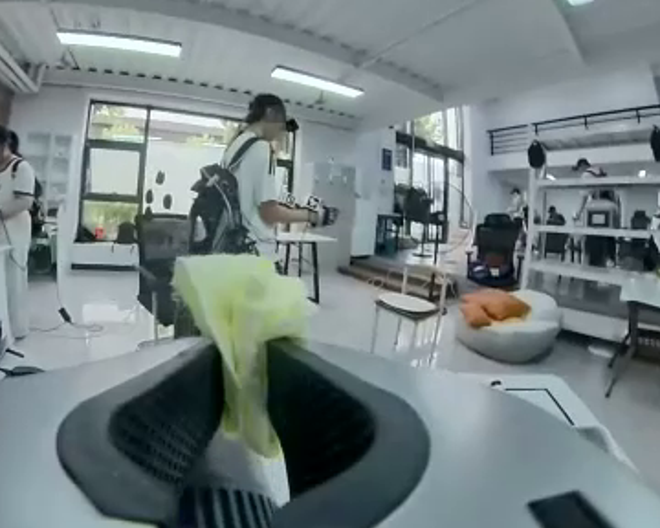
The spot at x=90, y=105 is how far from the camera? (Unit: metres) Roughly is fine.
The range from the camera to the spot at x=90, y=105 is 2.5m.
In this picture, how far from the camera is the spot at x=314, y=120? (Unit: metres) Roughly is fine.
In this image, the depth of the spot at x=314, y=120 is roughly 4.2m.
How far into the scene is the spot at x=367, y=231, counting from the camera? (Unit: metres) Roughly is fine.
Along the camera's viewing axis, the spot at x=367, y=231 is 5.2m out.
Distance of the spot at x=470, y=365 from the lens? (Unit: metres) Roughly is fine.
The spot at x=470, y=365 has a depth from the camera of 2.2m.
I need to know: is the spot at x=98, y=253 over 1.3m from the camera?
yes
